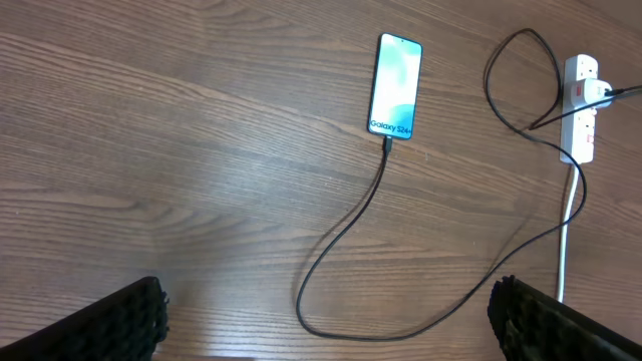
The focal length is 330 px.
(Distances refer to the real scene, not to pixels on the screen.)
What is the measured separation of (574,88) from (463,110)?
0.239 m

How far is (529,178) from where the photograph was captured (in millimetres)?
602

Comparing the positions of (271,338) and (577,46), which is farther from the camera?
(577,46)

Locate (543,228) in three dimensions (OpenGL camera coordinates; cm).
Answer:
(41.9, -8.9, -61.2)

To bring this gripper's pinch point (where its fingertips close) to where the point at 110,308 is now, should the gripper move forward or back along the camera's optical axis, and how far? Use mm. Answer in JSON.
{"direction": "back", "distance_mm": 22}

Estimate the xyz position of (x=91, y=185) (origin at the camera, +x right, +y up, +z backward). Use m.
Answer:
(-0.272, -0.005, -0.382)

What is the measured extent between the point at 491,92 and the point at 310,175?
1.198 ft

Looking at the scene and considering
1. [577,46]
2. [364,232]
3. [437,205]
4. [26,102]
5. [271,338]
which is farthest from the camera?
[577,46]

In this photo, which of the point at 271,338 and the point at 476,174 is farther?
the point at 476,174

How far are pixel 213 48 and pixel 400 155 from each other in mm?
311

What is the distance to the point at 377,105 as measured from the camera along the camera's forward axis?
491 mm

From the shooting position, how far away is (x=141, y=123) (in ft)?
1.310

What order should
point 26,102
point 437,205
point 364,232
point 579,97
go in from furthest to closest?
point 579,97, point 437,205, point 364,232, point 26,102

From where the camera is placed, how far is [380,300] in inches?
19.81

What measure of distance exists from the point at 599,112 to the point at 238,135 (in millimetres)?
728

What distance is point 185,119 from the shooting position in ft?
1.361

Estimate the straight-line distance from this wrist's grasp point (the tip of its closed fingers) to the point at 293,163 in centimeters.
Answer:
37.1

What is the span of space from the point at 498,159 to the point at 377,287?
314 millimetres

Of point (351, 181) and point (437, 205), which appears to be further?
point (437, 205)

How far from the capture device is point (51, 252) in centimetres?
37.0

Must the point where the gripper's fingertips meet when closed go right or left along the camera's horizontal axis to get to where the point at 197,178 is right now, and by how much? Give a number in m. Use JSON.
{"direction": "left", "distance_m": 0.160}

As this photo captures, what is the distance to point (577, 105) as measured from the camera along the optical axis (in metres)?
0.600

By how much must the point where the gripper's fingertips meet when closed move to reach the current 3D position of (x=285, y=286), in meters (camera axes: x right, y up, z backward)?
(-0.050, -0.113, -0.360)

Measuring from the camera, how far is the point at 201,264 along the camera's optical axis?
420 millimetres

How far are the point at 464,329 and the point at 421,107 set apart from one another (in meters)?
0.382

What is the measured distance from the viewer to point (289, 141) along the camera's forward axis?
458 millimetres

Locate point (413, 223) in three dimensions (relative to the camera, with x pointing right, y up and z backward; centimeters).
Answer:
(14.7, -6.7, -52.1)
